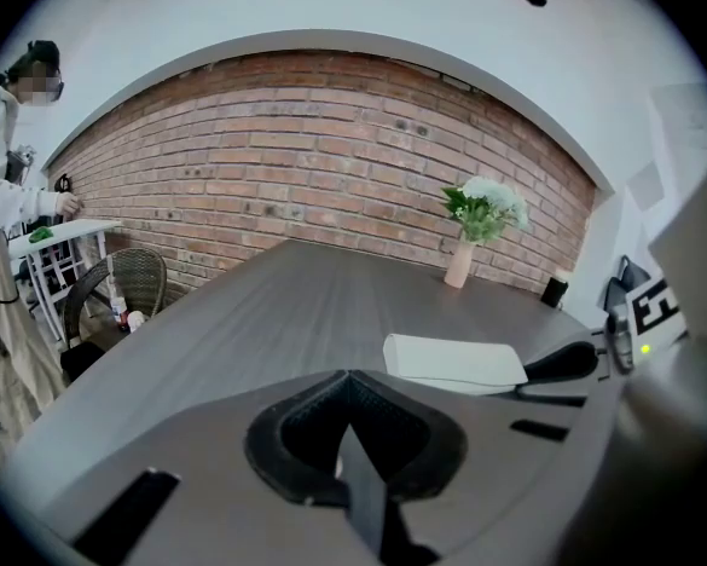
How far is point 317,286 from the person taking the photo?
318 millimetres

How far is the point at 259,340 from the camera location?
17.2 centimetres

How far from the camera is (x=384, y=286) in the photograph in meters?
0.38

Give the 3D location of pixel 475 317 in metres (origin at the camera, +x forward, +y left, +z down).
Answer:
(0.322, -0.241, 0.069)

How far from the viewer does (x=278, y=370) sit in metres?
0.15

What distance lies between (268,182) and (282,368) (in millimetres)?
607

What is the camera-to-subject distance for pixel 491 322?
0.32 meters

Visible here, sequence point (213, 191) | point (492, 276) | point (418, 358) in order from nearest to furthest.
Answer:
1. point (418, 358)
2. point (213, 191)
3. point (492, 276)

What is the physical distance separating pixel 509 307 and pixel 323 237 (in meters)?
0.60

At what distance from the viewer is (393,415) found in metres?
0.07

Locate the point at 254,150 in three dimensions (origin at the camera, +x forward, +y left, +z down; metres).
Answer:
(0.485, 0.333, -0.450)

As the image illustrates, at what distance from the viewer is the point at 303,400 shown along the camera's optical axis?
7.1 centimetres

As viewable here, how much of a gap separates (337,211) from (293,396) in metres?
0.57

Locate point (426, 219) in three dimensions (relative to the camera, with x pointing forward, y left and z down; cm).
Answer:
(57.8, -24.7, -21.4)

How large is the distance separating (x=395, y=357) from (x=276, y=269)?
0.29m

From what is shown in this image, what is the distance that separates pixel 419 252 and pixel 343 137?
461 millimetres

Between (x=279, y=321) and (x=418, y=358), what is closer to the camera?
(x=418, y=358)

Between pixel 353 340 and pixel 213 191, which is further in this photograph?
pixel 213 191

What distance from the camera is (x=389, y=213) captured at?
0.57m

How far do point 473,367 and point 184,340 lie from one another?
290 mm

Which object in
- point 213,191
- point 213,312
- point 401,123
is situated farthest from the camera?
point 213,191

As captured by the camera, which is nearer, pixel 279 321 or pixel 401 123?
pixel 279 321

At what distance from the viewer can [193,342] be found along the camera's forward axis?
14.1cm
